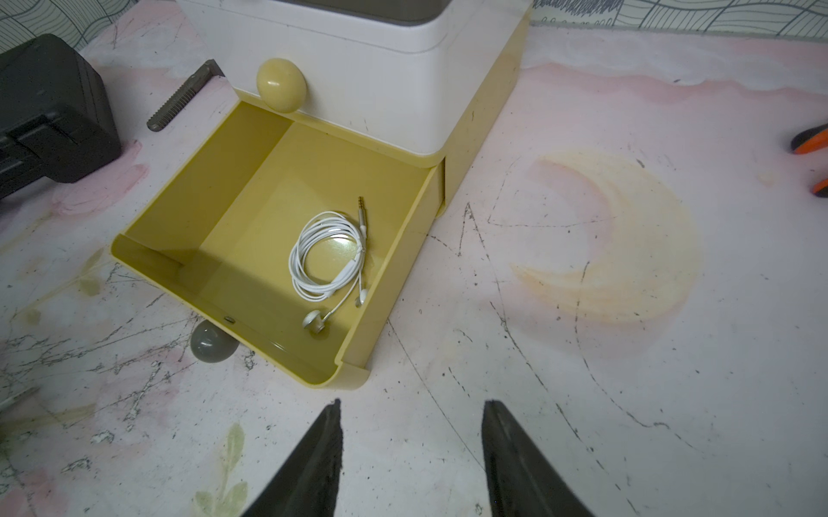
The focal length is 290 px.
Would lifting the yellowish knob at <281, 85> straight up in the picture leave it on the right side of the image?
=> No
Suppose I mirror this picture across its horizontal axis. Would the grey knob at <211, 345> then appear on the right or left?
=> Left
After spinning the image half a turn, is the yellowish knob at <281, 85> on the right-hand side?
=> Yes
